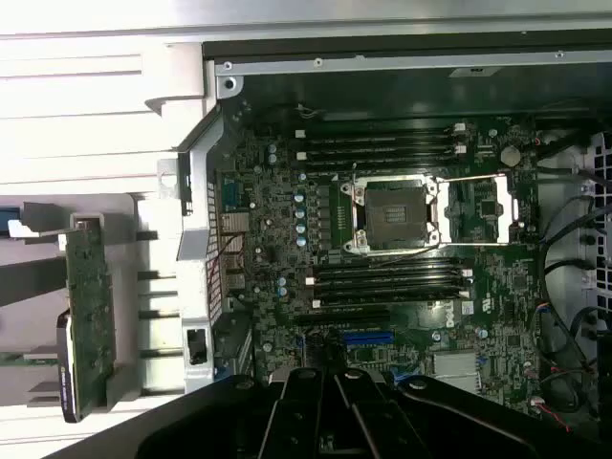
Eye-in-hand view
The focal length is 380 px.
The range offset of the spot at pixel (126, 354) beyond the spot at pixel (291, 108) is 7.1 centimeters.
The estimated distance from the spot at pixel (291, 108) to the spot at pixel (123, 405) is 33.4 centimeters.
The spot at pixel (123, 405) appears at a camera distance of 37.8 centimeters.
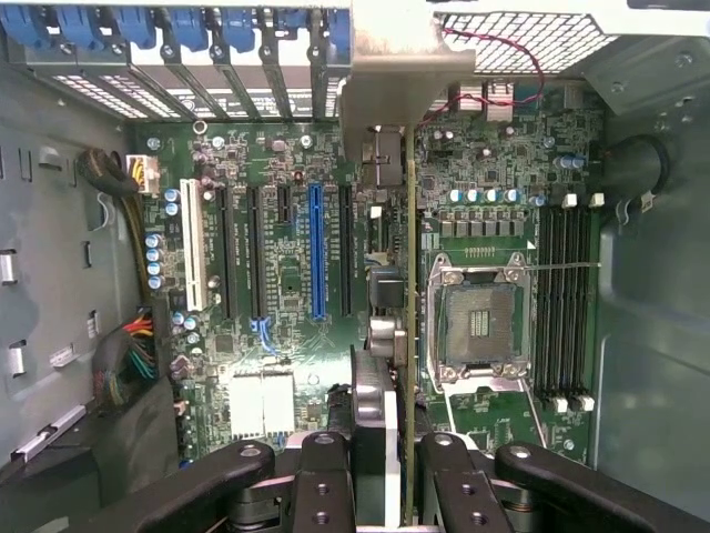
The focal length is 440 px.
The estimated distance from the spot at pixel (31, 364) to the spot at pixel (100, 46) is 13.7 centimeters.
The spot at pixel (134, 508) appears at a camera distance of 7.8 centimeters.
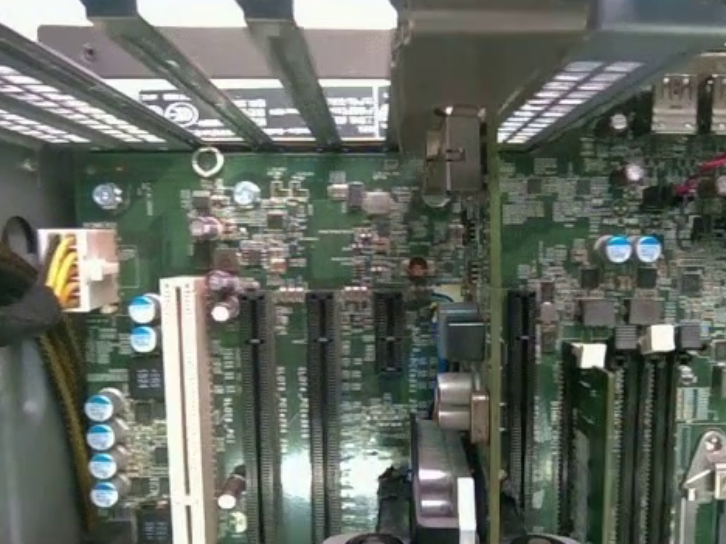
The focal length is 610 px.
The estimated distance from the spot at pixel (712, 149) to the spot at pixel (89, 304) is 19.2 centimeters.
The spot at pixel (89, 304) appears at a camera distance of 17.2 centimeters.
